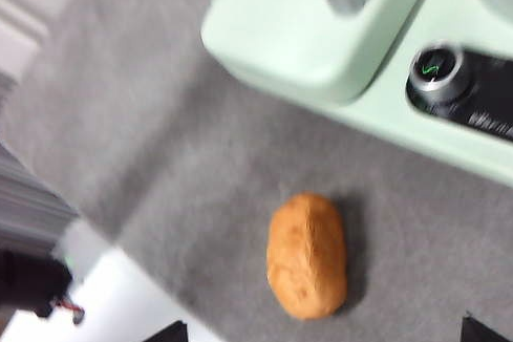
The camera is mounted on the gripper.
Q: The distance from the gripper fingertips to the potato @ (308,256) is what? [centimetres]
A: 20.3
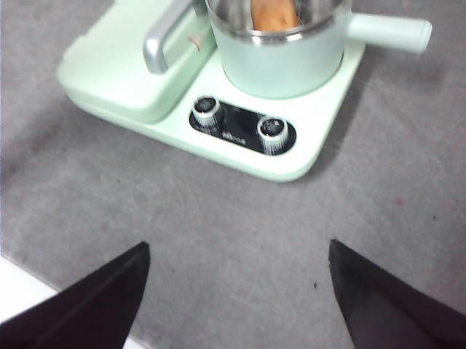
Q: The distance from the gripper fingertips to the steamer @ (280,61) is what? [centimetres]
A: 26.7
